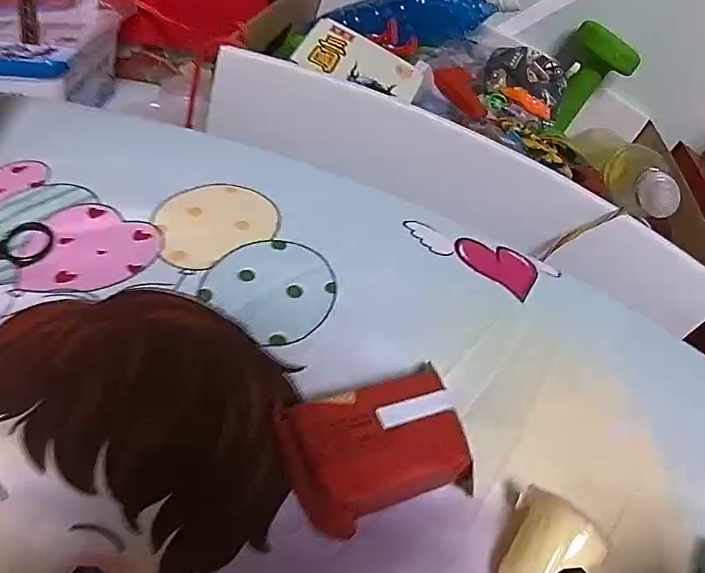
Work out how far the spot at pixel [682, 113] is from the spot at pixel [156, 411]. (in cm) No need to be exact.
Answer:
65
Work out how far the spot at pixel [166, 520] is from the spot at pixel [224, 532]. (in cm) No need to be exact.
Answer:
2
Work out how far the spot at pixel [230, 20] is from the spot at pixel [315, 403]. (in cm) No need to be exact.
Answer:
35
